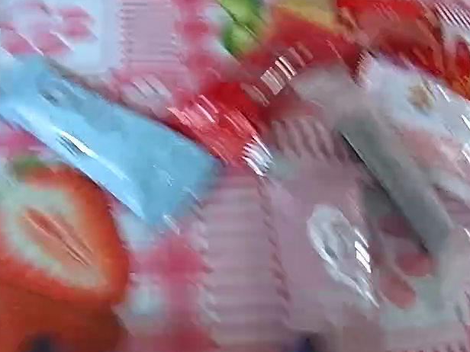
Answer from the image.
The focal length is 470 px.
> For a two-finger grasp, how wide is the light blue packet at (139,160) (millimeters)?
about 28 millimeters
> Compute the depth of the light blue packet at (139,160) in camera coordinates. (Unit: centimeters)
about 15.7 centimeters
